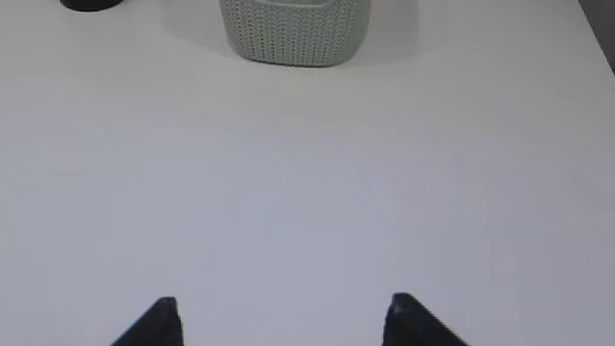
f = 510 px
Is the basket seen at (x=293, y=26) sitting left or right of the fingertips?

My answer: right.

up or down in the picture so the gripper points at the basket

Camera frame says up.

In gripper-forward terms, how far away is the basket from the tips? I need it in cm.

40.3 centimetres.

